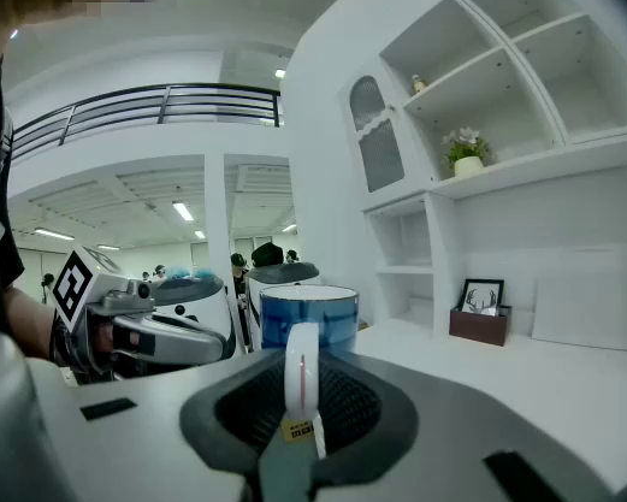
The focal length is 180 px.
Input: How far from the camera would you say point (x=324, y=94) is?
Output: 4.3 ft
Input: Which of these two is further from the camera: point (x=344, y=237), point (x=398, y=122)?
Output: point (x=344, y=237)
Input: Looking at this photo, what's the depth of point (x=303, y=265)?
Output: 4.3 ft
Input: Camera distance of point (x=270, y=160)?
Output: 7.0 ft
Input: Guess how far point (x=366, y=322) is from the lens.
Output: 3.5 ft
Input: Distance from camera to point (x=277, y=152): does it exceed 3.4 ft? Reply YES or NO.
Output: YES
